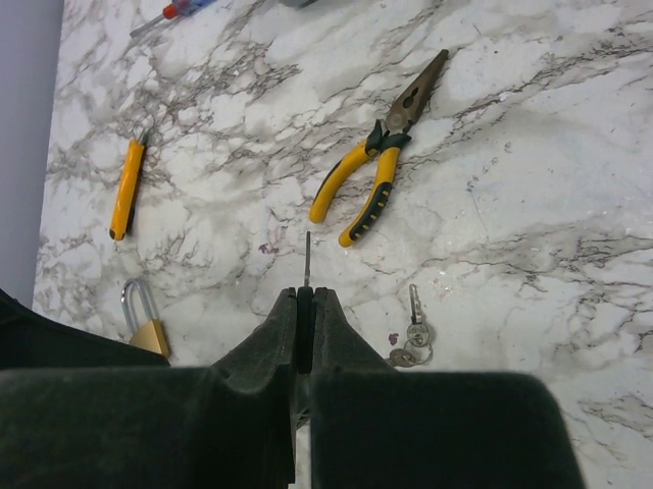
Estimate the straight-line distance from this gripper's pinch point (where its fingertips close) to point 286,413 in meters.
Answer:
0.092

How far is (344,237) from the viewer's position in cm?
31.1

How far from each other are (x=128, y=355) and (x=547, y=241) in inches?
10.51

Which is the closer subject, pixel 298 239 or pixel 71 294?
pixel 298 239

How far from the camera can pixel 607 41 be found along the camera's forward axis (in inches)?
9.39

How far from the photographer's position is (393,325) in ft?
0.977

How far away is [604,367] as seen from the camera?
0.224 meters

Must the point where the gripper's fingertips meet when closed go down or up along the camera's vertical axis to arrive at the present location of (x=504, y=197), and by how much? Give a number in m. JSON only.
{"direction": "up", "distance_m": 0.053}

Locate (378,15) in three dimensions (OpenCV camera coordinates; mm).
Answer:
(40, -194, 332)

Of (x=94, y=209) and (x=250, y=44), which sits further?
(x=94, y=209)

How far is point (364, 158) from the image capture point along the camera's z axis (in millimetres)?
315

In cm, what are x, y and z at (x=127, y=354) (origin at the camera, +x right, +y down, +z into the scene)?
(-12.3, 6.5, 24.1)

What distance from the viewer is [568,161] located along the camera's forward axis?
0.801 feet

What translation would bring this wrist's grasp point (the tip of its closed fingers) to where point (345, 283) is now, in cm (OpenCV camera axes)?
(1.8, 1.0, 17.5)

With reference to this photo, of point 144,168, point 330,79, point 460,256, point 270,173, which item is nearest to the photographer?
point 460,256

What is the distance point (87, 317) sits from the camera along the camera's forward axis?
0.551m

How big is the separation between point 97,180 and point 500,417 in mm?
650

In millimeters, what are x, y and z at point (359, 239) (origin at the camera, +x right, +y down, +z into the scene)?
(24, -6, 321)

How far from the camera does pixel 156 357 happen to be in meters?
0.249

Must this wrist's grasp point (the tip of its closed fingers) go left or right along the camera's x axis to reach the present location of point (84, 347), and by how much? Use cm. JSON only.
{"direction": "left", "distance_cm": 13.7}

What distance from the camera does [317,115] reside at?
356 mm

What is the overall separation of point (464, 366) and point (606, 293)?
3.75 inches

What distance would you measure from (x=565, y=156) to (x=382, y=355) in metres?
0.183

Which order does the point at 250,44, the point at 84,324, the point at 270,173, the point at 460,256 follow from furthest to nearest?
1. the point at 84,324
2. the point at 250,44
3. the point at 270,173
4. the point at 460,256

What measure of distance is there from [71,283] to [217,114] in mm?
360

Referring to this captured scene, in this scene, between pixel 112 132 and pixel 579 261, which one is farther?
pixel 112 132

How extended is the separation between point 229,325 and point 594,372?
30.2cm
